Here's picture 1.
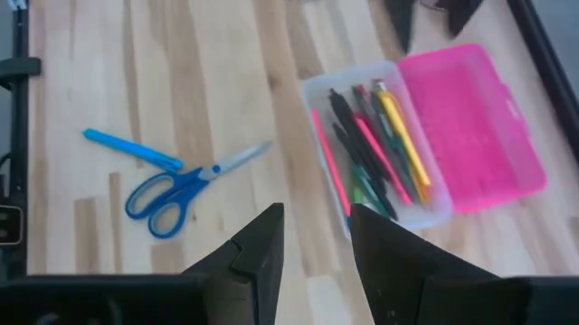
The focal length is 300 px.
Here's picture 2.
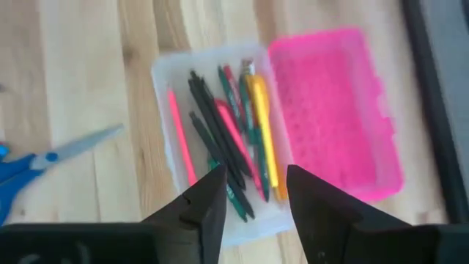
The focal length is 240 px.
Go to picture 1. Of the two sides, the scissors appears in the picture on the left.
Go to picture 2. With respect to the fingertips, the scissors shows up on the left side of the frame.
